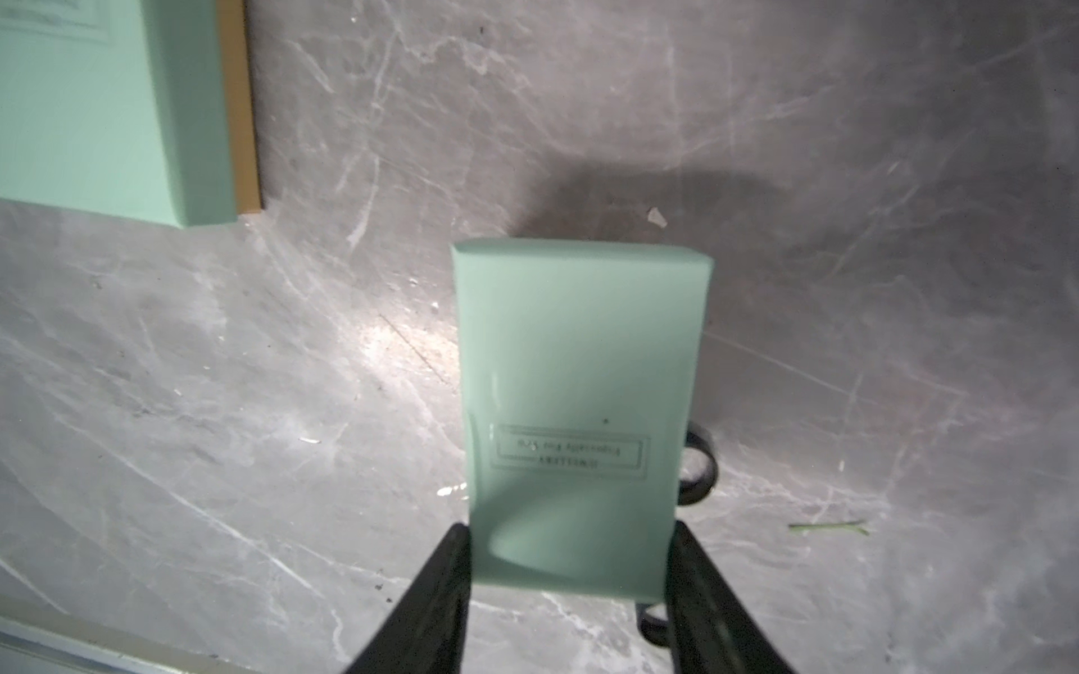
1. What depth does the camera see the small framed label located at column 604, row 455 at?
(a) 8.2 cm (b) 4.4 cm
a
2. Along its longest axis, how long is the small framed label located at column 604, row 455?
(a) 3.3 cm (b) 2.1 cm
a
